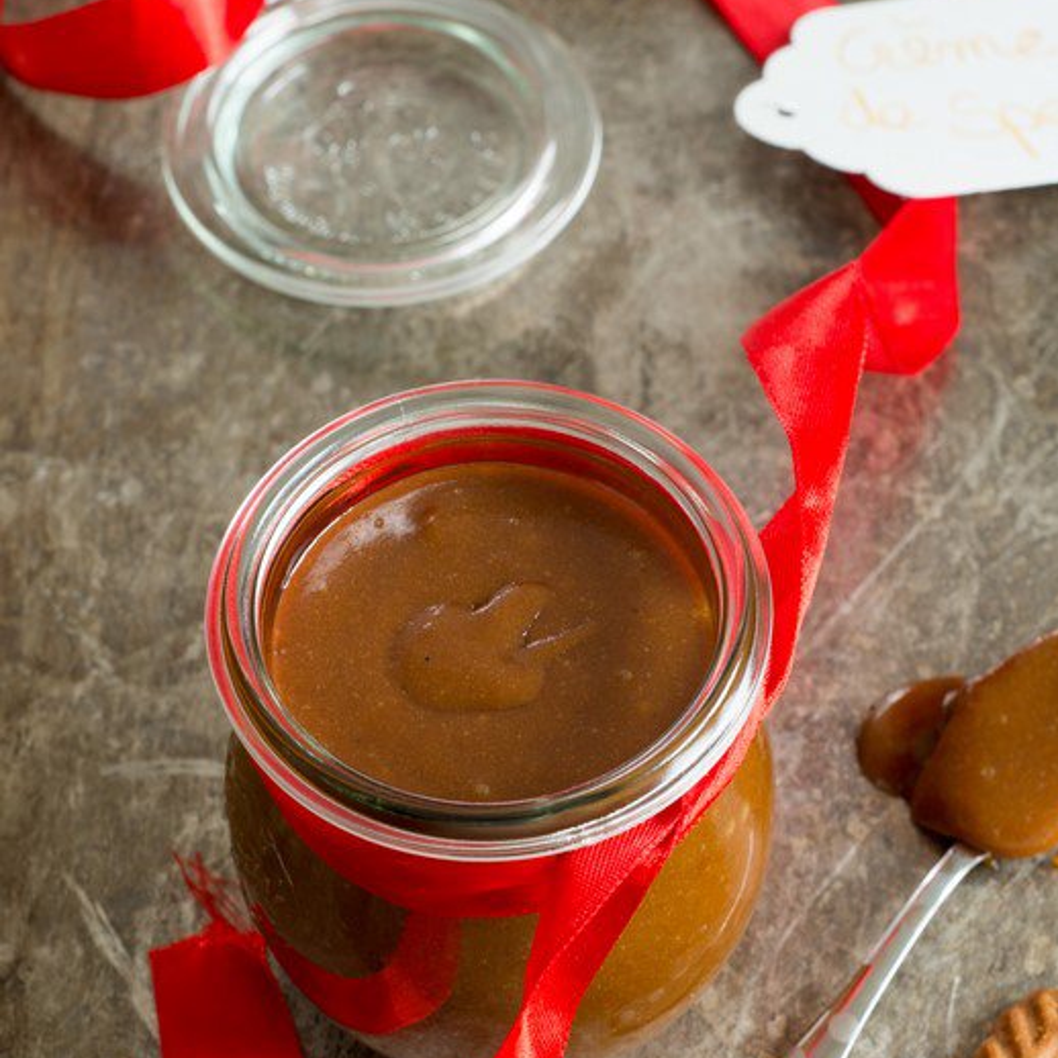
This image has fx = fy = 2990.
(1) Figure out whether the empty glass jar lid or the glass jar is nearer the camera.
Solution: the glass jar
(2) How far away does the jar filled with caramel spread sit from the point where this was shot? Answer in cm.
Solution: 34.6 cm
